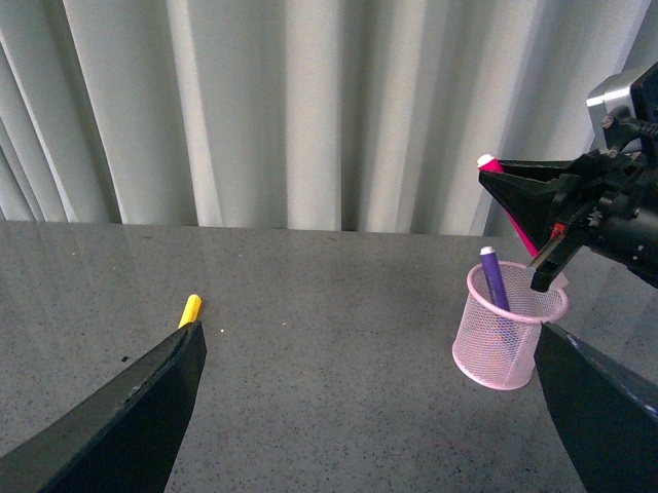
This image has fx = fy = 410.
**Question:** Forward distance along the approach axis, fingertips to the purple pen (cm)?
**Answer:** 25.8

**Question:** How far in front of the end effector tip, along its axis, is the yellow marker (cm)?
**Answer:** 30.4

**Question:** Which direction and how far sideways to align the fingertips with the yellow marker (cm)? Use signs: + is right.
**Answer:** -16.6

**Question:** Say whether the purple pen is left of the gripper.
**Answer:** No.

